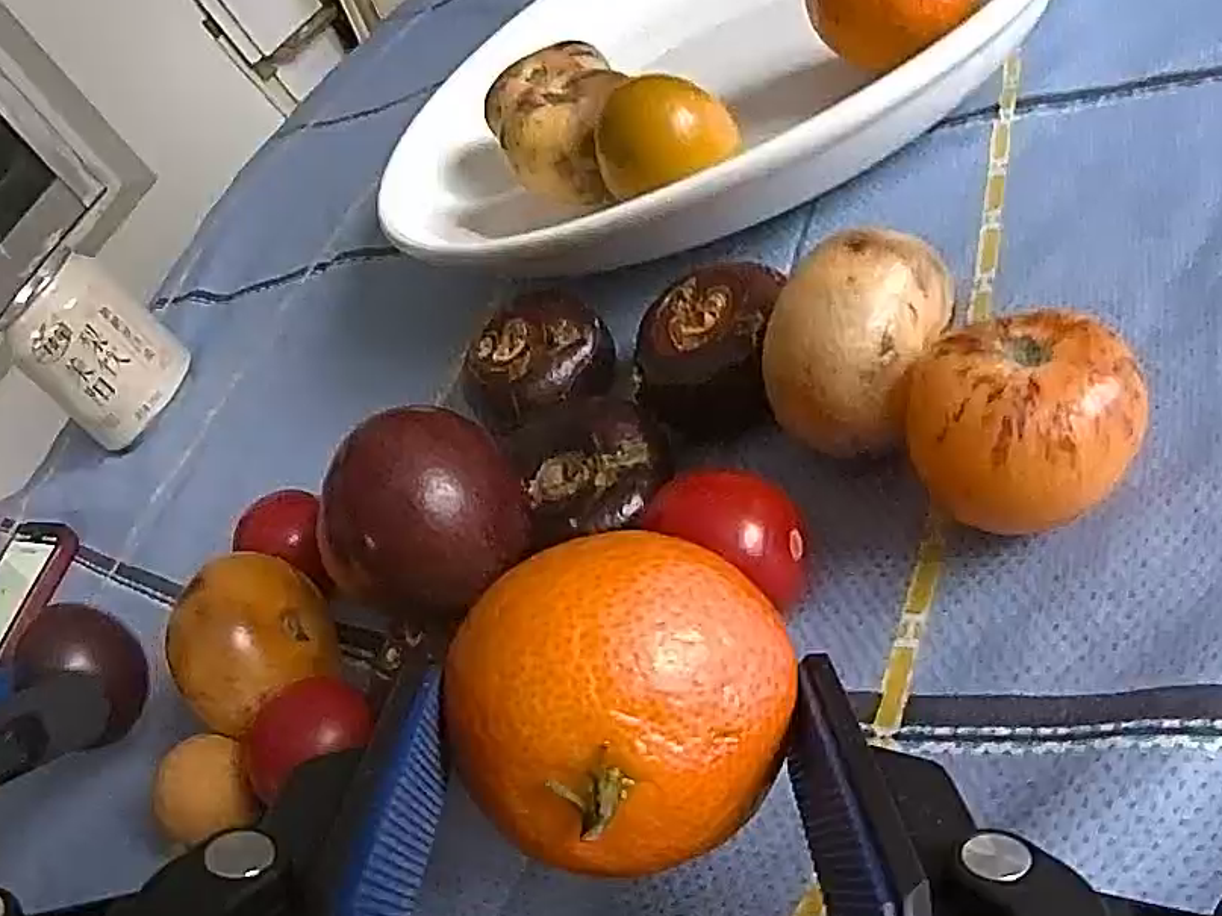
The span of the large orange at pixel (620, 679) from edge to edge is 4.3 centimetres.
